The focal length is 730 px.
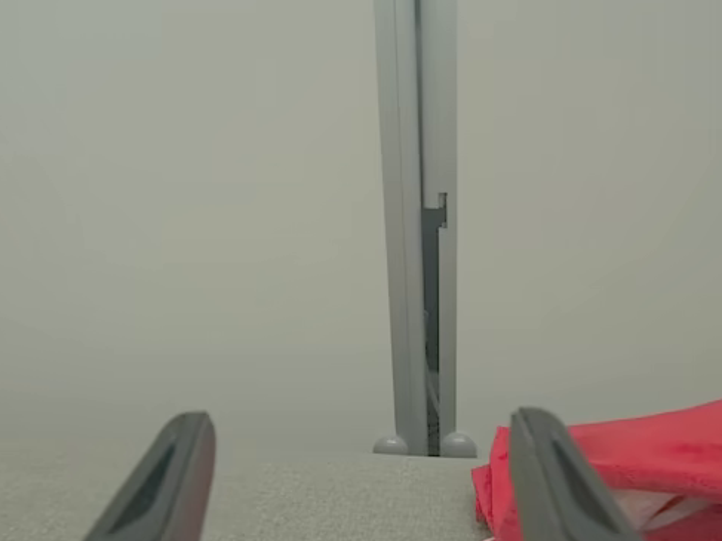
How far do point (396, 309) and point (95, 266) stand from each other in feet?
1.065

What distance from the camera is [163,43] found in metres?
0.726

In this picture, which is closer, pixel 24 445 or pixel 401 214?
pixel 24 445

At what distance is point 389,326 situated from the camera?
0.742 meters

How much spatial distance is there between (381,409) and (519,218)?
24.0 cm

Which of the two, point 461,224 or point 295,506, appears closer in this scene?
point 295,506

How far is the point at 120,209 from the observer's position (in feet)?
2.509

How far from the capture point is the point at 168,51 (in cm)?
72.7

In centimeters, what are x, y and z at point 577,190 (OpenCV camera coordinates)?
(19.8, -7.2, 68.8)

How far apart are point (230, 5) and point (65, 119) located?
20.4 cm

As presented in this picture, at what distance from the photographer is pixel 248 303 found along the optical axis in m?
0.761

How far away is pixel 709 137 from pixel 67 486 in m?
0.589

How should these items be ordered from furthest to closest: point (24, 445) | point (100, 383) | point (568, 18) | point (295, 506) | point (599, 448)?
point (100, 383)
point (568, 18)
point (24, 445)
point (295, 506)
point (599, 448)

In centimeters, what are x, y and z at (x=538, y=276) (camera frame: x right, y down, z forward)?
(17.1, 0.7, 71.1)

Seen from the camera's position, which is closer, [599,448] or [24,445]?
[599,448]

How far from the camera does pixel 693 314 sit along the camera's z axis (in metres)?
0.690

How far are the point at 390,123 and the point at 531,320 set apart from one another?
9.19 inches

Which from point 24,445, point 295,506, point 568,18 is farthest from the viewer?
point 568,18

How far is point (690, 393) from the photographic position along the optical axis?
0.705m

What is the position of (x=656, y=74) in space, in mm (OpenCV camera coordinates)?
(253, -166, 657)

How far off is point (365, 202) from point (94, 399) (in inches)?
15.17

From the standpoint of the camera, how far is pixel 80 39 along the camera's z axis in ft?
2.416

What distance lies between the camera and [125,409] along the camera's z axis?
31.92 inches
